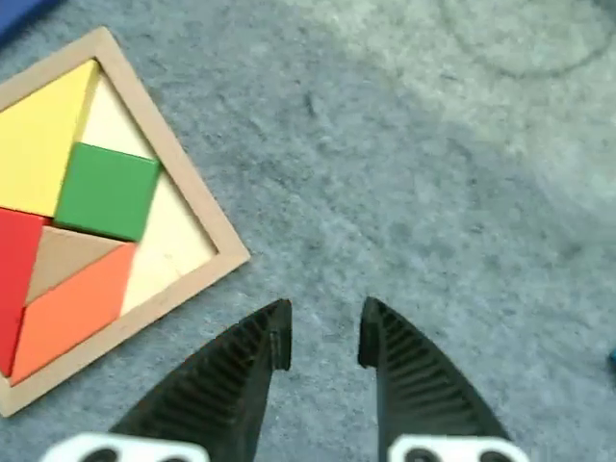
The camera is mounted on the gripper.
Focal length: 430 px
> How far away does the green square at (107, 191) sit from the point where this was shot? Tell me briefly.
Around 18.6 cm.
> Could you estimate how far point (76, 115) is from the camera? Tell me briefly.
18.5 cm.
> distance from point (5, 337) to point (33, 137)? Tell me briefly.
About 8.5 cm apart.
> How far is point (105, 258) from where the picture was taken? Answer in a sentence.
That's 18.8 cm.
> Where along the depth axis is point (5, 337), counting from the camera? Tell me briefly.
Somewhere near 18.1 cm.
